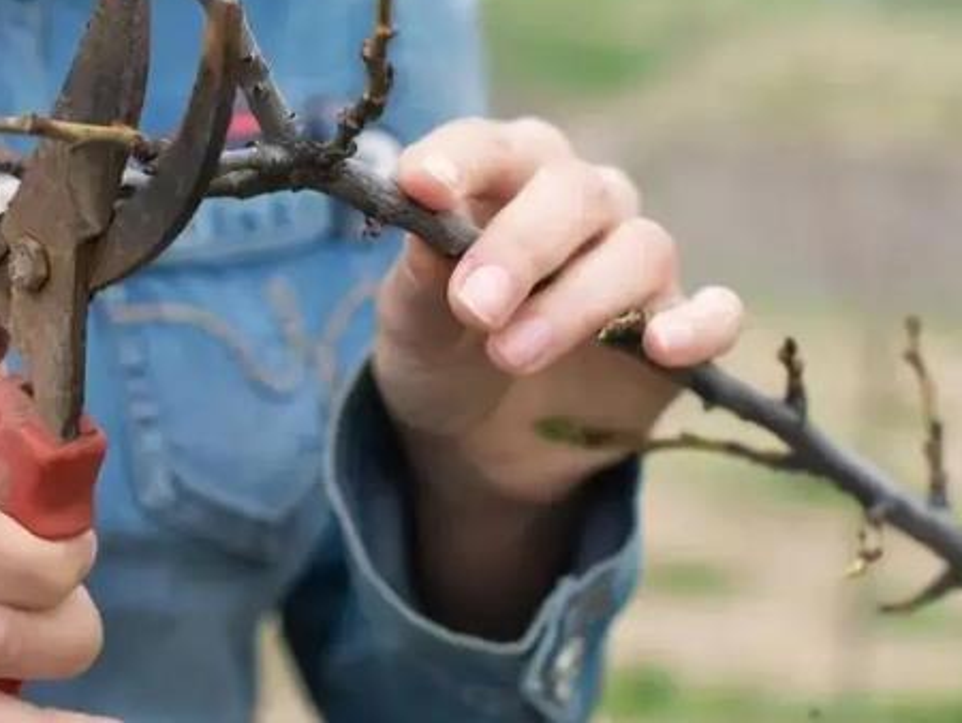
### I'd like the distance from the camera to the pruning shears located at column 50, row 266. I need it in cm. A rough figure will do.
The camera is 87 centimetres from the pruning shears located at column 50, row 266.

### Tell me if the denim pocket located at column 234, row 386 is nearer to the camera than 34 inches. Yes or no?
No.

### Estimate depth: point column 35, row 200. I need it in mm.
It's 878 millimetres away.

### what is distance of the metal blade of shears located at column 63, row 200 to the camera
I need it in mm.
The metal blade of shears located at column 63, row 200 sits about 867 millimetres away.

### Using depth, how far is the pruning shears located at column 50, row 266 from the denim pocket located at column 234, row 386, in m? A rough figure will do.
Around 0.29 metres.

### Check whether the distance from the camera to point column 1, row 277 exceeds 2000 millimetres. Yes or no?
No.

